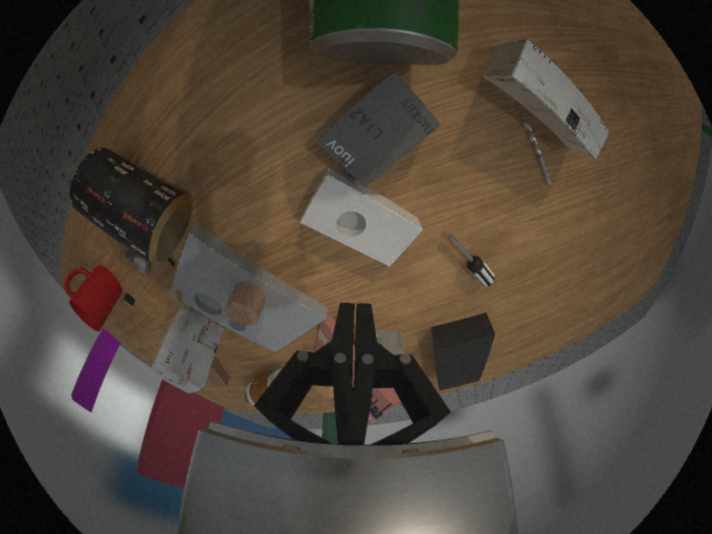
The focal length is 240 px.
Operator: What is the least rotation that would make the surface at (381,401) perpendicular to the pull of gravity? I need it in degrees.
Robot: 52
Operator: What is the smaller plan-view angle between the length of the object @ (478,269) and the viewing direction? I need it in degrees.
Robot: 48
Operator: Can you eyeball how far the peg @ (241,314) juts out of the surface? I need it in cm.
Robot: 2.8
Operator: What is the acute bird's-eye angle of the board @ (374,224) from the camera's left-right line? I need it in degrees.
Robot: 32
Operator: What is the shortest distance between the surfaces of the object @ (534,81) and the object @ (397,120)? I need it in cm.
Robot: 5.5
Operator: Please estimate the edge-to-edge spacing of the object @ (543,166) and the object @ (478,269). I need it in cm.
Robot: 10.0
